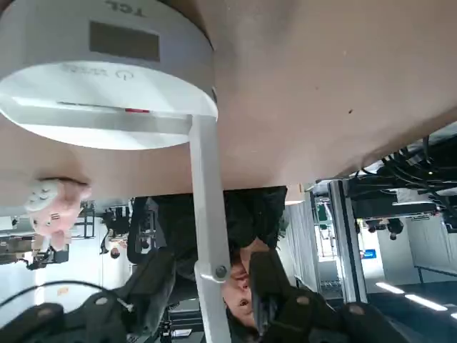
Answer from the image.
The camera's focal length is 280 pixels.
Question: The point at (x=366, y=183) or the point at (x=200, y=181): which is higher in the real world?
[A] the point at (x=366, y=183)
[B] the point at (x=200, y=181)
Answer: B

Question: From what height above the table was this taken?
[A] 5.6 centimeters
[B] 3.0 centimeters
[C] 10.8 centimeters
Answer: C

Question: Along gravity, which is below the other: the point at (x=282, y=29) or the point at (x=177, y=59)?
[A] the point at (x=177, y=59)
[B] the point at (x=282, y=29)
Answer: B

